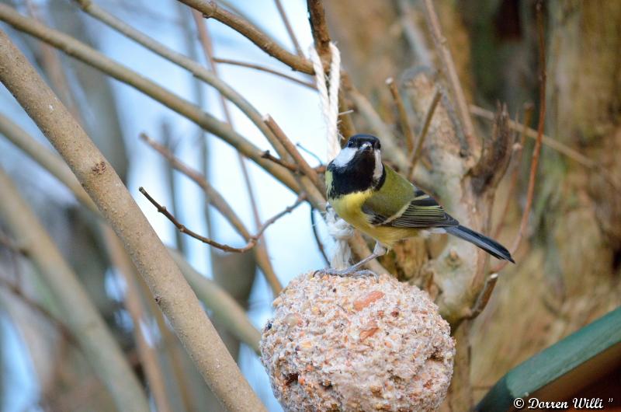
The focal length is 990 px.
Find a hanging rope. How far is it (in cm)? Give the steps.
Position in the image: (332, 148)
Edges: (331, 42), (341, 267)
Span in pixels = sqrt((341 - 331)^2 + (267 - 42)^2) = 225 px
Actual span ≈ 13.1 cm
Distance from the camera = focal length * actual span / span in pixels = 990 * 13.1 / 225 = 57.6 cm
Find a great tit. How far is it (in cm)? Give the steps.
Position in the image: (389, 201)
Edges: (328, 167), (513, 262)
Span in pixels = sqrt((513 - 328)^2 + (262 - 167)^2) = 208 px
Actual span ≈ 13.1 cm
Distance from the camera = focal length * actual span / span in pixels = 990 * 13.1 / 208 = 62.4 cm
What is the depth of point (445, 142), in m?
0.668
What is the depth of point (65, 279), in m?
0.681
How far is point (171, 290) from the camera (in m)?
0.485
